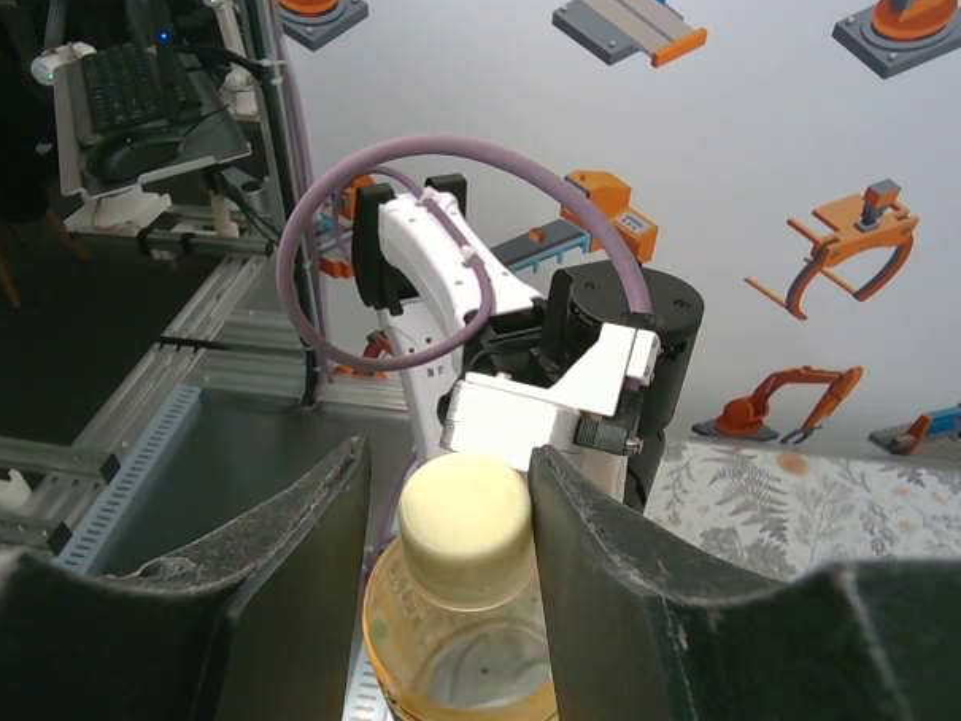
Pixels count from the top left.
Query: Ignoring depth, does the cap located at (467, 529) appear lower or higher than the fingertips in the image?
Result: lower
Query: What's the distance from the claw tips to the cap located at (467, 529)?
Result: 2.3cm
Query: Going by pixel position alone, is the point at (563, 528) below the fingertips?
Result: yes
